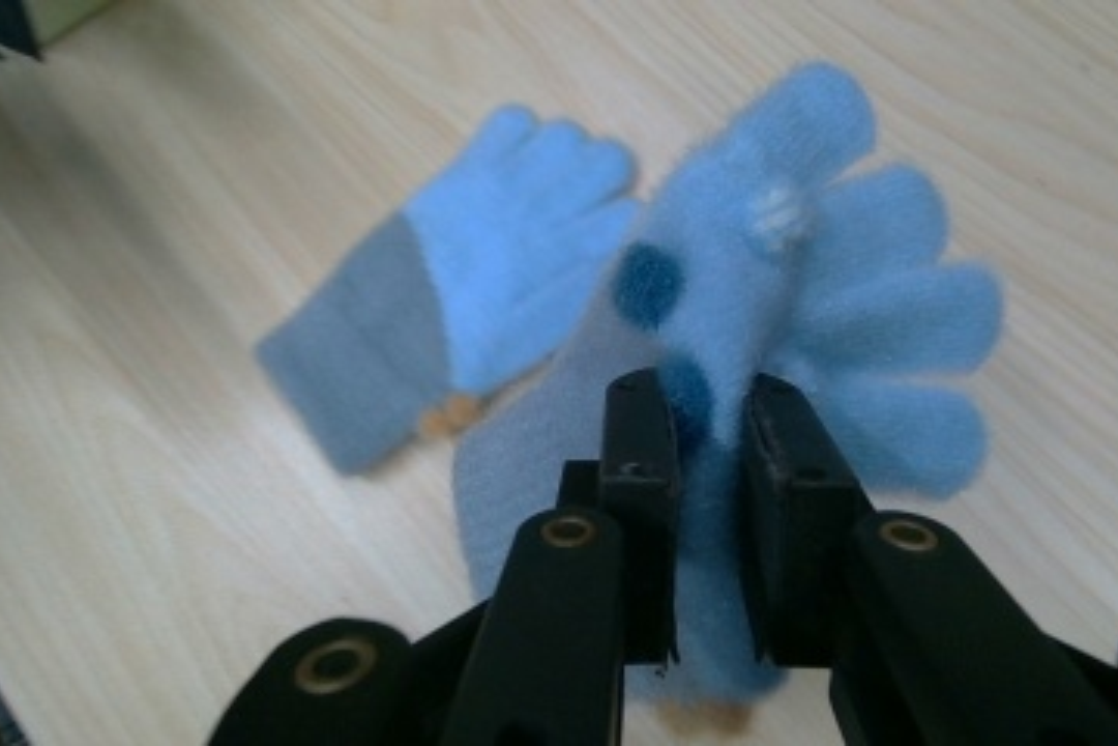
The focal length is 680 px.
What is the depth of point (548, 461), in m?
0.103
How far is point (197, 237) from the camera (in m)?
0.240
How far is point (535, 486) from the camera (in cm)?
10.5
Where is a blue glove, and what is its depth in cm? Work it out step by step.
Pixel: (448, 303)
Endpoints: (313, 433), (616, 144)
Size in pixels = sqrt((616 - 313)^2 + (433 - 144)^2) = 419 px
True size: about 13.5 cm
Distance from the camera = focal length * true size / size in pixels = 680 * 13.5 / 419 = 21.9 cm
